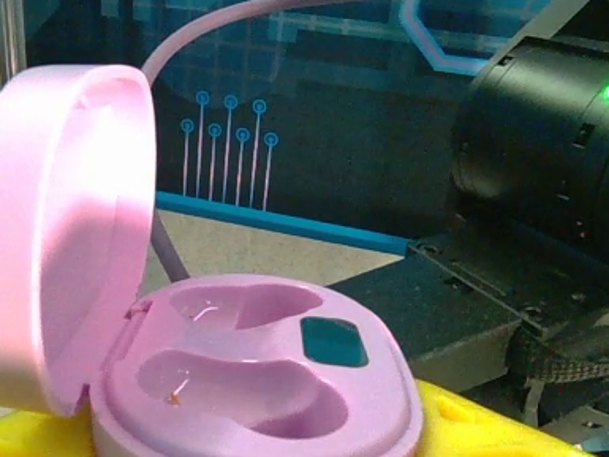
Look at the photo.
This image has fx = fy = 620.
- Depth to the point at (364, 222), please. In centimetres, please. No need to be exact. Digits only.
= 77
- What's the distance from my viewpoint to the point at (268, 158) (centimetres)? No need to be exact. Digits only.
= 76
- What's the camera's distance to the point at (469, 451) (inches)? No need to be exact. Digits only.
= 3
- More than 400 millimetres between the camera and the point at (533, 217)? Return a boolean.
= false
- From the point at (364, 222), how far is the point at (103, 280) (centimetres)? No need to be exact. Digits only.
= 69
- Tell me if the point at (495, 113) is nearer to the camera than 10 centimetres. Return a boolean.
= false
